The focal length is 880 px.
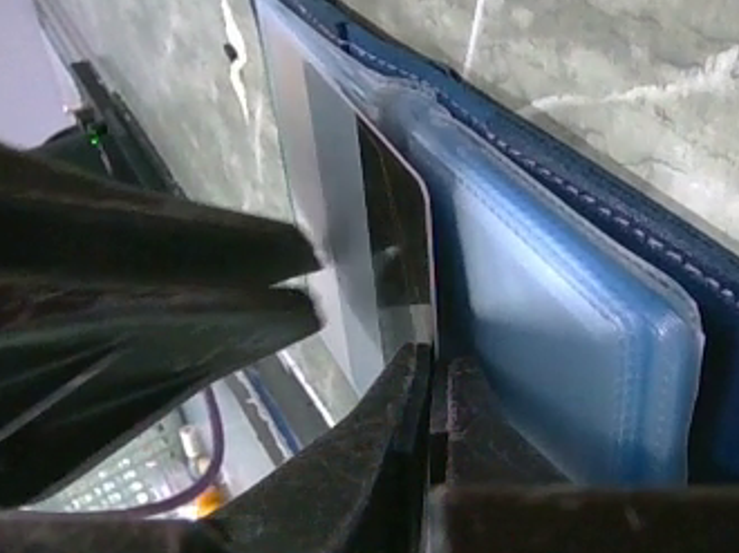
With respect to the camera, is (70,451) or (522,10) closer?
(522,10)

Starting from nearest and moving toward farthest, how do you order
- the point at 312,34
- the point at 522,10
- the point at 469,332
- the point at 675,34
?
the point at 675,34 → the point at 522,10 → the point at 469,332 → the point at 312,34

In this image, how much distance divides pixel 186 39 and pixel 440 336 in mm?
180

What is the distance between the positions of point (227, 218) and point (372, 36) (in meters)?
0.054

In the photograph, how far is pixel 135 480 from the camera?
3.129 ft

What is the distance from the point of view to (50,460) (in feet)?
0.649

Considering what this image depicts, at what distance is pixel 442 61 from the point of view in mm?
138

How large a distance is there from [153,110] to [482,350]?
31.2cm

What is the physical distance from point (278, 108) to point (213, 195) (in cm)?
15.4

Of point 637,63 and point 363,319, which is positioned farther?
point 363,319

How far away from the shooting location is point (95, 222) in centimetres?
17.9

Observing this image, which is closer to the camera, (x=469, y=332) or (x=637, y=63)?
(x=637, y=63)

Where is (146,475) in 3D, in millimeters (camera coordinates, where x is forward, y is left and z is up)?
(957, 230, -208)

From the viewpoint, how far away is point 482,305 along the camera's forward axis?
140 millimetres

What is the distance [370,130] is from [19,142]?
2.358ft

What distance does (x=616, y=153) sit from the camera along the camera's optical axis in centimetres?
10.5

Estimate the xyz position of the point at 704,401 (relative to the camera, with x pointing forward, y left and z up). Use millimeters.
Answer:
(102, -40, -15)

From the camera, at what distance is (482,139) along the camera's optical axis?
5.07 inches

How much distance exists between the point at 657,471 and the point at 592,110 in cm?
4.6

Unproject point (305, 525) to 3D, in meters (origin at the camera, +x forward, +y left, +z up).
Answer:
(0.081, 0.006, -0.022)

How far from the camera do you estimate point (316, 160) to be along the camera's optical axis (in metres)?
0.198

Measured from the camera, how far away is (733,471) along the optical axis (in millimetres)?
100

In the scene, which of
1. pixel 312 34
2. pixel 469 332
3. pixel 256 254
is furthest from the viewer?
pixel 256 254
